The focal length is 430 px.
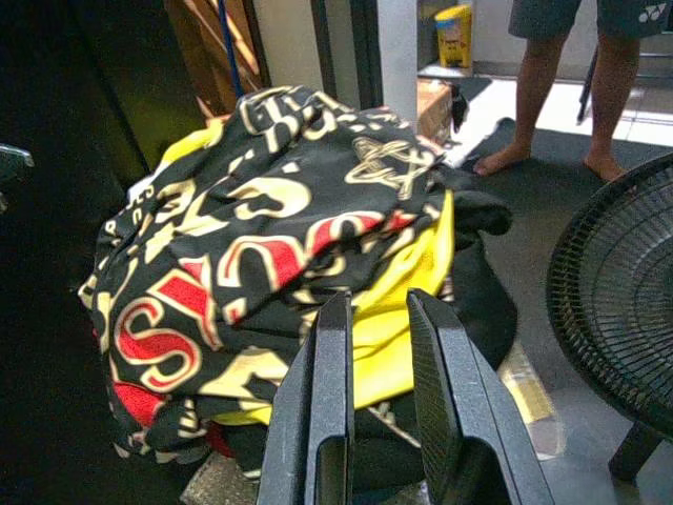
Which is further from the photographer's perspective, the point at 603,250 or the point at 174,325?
the point at 603,250

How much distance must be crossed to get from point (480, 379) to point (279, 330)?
0.614 feet

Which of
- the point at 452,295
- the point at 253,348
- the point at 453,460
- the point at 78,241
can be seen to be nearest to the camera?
the point at 453,460

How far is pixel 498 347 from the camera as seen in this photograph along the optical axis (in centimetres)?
31.6

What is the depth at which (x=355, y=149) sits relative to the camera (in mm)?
299

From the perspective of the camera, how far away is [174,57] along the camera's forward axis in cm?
45.0

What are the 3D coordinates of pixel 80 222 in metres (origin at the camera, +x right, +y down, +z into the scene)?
(-0.239, -0.023, 0.400)

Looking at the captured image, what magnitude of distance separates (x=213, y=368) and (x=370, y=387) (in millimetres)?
97

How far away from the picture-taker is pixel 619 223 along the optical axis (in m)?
0.45

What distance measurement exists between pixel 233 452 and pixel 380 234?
173mm

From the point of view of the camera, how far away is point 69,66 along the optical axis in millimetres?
369

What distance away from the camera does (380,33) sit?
106.1 cm

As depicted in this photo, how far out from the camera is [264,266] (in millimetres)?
247

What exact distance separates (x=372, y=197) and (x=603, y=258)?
333 mm

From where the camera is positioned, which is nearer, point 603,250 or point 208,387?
point 208,387

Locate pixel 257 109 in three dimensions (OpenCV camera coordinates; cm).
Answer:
(-6.0, -10.5, 32.8)

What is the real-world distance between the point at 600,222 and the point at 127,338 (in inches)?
18.48

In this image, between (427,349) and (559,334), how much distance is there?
50.5cm

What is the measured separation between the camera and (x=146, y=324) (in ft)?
0.86

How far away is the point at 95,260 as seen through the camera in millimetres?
419

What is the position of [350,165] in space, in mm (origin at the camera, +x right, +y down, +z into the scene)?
(10, -56, 295)

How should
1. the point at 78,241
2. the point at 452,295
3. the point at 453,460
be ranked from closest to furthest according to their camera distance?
1. the point at 453,460
2. the point at 452,295
3. the point at 78,241

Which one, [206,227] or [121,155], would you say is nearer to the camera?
[206,227]
